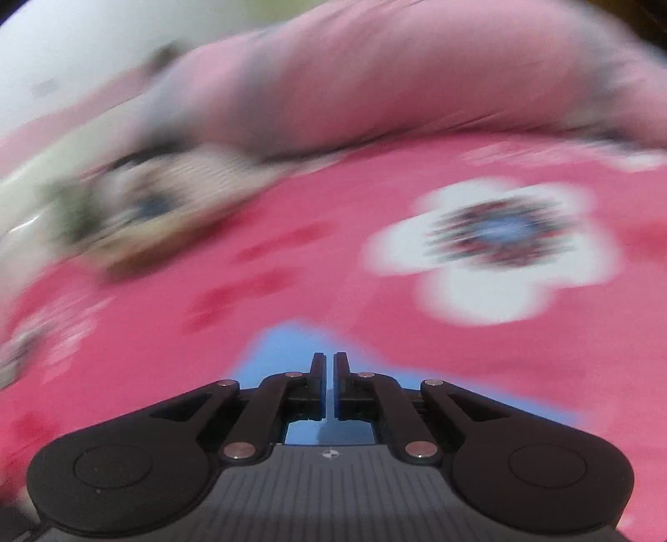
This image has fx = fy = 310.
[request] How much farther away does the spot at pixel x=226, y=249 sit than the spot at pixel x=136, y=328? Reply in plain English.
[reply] by 0.081 m
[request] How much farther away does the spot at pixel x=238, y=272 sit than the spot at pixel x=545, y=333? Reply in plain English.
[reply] by 0.167 m
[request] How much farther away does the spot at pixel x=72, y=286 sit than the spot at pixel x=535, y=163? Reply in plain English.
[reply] by 0.149 m
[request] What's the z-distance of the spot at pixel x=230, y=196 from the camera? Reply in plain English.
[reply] Estimated at 0.493 m.
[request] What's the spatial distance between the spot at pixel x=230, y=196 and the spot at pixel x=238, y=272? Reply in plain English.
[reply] I'd say 0.210 m.
